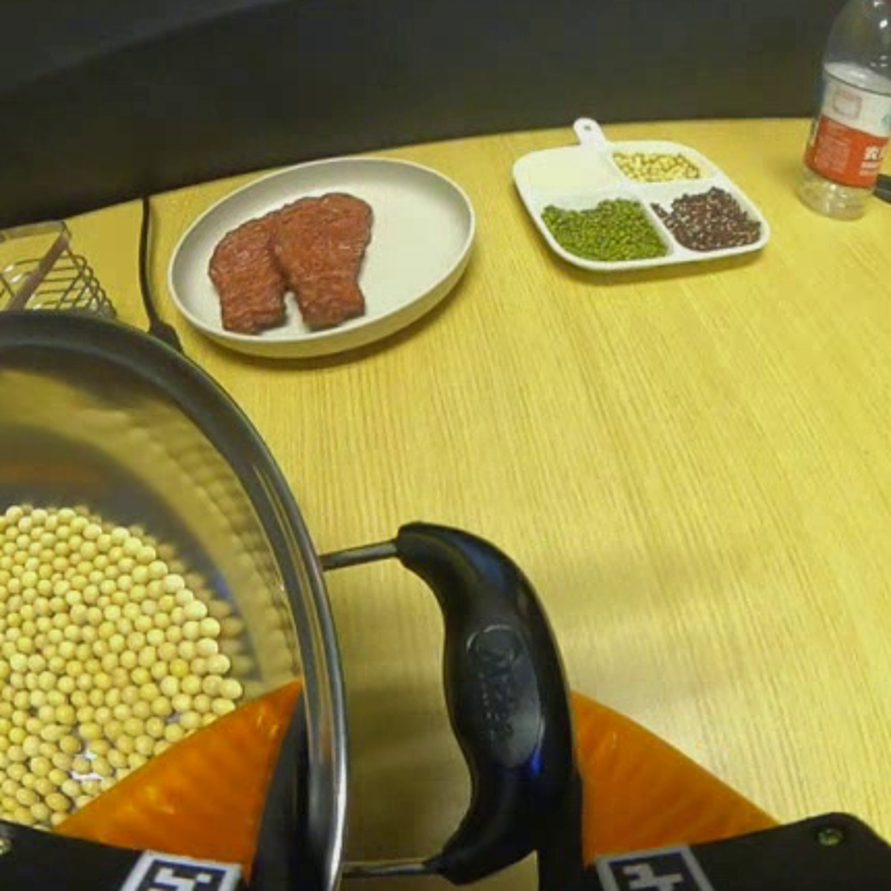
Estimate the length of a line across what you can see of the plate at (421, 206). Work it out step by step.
Actual span ≈ 20.9 cm
Edge pixels: (168, 289), (475, 227)
Apparent span = √((475 − 168)² + (289 − 227)²) = 313 px
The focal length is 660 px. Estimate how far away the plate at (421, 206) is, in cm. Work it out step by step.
Distance from the camera = focal length × actual span / apparent span = 660 × 20.9 / 313 = 44.1 cm
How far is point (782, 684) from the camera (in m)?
0.225
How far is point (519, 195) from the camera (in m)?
0.468
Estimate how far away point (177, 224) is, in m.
0.501
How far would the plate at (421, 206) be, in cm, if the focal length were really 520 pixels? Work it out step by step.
Distance from the camera = focal length × actual span / apparent span = 520 × 20.9 / 313 = 34.7 cm
